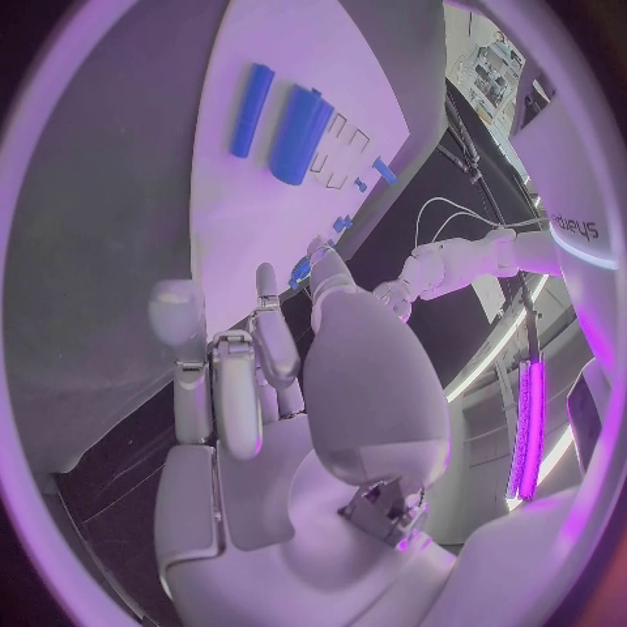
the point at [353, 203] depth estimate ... 0.342 m
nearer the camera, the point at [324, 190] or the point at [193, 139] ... The point at [193, 139]
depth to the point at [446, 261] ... 0.355 m
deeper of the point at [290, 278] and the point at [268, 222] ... The point at [290, 278]
